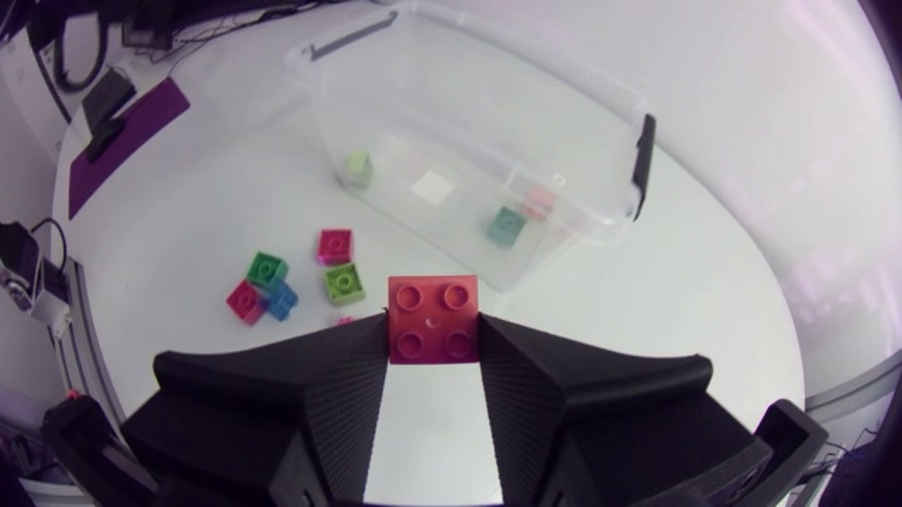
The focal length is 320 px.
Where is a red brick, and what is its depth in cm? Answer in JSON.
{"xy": [433, 317], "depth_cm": 10.1}
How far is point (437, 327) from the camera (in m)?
0.100
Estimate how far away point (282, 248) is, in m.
0.315
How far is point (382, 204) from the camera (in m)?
0.333
